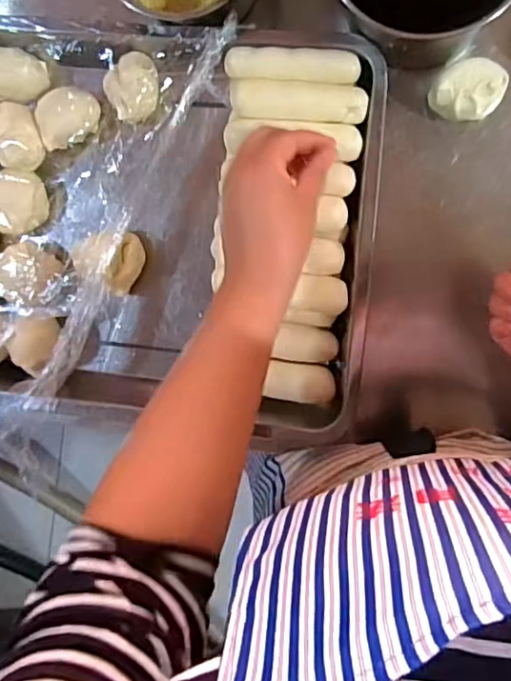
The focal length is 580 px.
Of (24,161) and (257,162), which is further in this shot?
(24,161)

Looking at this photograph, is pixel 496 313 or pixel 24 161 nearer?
pixel 496 313

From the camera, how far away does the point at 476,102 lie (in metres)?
0.455

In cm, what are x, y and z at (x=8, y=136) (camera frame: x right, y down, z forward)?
(-22.0, -18.5, 50.5)

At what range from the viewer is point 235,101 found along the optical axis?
47.3 cm

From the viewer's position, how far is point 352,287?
48.7cm

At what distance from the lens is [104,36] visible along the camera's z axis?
49.3 centimetres

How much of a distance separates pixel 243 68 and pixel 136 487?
333 mm

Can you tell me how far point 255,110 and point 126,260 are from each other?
0.579ft

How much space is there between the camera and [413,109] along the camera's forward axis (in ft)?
1.651

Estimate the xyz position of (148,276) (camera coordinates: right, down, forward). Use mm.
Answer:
(-101, -65, 553)

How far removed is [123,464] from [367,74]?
355 mm

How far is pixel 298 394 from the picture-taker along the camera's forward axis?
51.6cm

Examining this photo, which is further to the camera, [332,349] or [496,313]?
[332,349]

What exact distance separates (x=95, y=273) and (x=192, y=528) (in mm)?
235

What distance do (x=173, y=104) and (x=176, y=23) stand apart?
69mm

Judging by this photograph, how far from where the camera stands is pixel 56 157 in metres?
0.551

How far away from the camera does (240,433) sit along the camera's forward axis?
39.1cm

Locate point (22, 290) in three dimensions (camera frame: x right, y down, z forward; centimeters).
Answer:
(-20.5, -4.9, 52.4)

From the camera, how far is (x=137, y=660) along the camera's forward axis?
289 mm
